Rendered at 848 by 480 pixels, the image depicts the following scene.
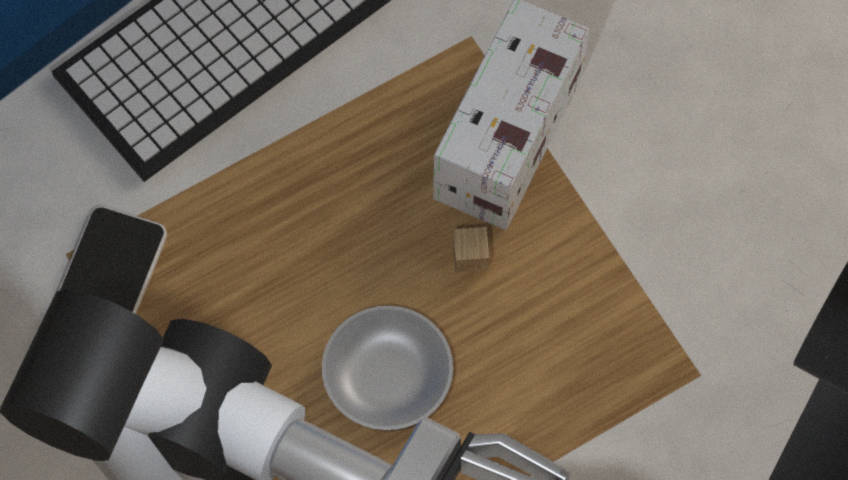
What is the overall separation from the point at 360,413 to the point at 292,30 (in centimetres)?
35.3

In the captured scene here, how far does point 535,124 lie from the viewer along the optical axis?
1958mm

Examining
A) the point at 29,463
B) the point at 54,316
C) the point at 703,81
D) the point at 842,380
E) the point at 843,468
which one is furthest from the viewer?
the point at 703,81

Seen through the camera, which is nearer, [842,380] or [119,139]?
[842,380]

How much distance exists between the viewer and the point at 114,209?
6.633ft

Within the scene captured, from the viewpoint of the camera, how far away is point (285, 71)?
206.4 centimetres

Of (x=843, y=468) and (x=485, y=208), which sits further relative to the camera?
(x=485, y=208)

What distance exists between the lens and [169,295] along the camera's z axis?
6.562 ft

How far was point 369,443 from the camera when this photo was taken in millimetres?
1953

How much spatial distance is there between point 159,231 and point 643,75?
440 mm

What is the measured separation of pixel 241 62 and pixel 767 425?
1.785 feet

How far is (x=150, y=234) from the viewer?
6.600 feet

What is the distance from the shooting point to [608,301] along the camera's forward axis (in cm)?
200.0

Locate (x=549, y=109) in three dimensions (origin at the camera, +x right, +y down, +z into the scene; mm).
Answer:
(103, -107, 1964)

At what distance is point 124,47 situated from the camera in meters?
2.07

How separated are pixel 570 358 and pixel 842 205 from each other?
272 millimetres

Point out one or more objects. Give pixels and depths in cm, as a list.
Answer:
- cube [470,249]: 198.7 cm
- bowl [387,367]: 197.3 cm

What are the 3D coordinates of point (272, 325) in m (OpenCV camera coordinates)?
(-0.126, 0.071, 1.991)
